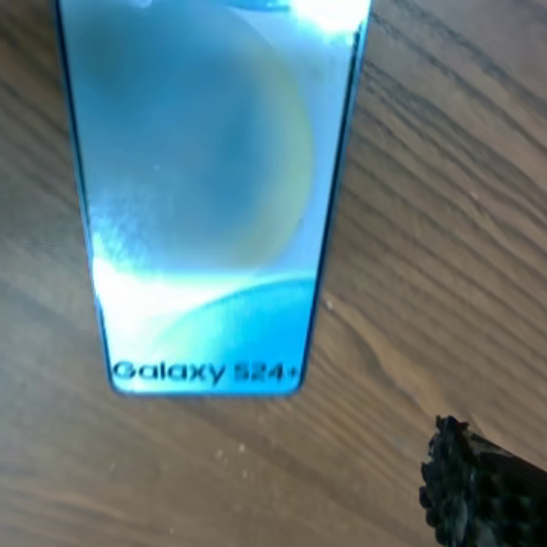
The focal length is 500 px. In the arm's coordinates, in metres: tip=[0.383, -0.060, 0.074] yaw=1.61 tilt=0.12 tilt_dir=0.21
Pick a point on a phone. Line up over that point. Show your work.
Phone: pixel (211, 81)
Going straight down, the gripper lands at: (195, 251)
Gap right in the image ≈ 0.005 m
Gap up in the image ≈ 0.052 m
Image right, in the arm's axes = (cos(yaw), sin(yaw)) = (cos(1.61), sin(1.61)) = (-0.039, 0.999)
Image up, in the arm's axes = (-sin(yaw), cos(yaw)) = (-0.999, -0.039)
Move = gap right · image right + gap up · image up = 0.005 · (-0.039, 0.999) + 0.052 · (-0.999, -0.039) = (-0.052, 0.003) m
Goal = tip + move = (0.383, -0.060) + (-0.052, 0.003) = (0.331, -0.057) m
Length of the move = √((-0.052)² + 0.003²) = 0.052 m
Already lined up (within 0.02 m)? 0.052 ≥ 0.02, so no
